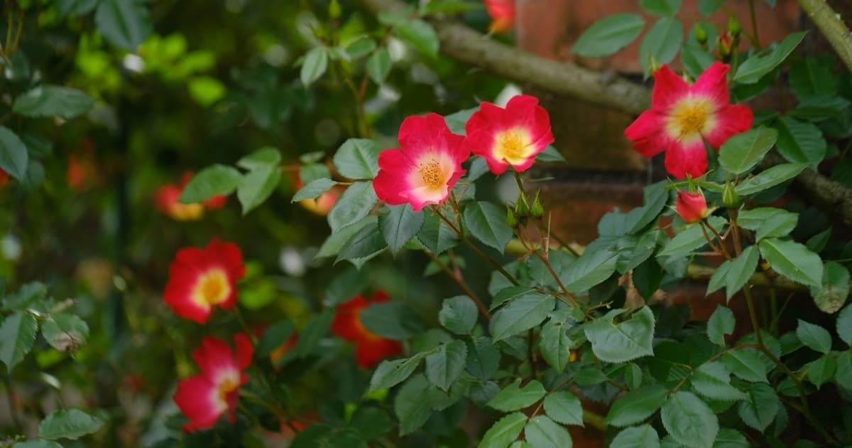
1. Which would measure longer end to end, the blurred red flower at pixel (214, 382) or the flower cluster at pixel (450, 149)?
flower cluster
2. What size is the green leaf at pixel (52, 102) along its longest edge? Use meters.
0.053
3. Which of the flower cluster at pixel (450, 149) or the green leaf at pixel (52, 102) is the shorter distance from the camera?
flower cluster
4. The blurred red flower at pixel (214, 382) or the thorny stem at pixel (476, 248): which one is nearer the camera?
thorny stem
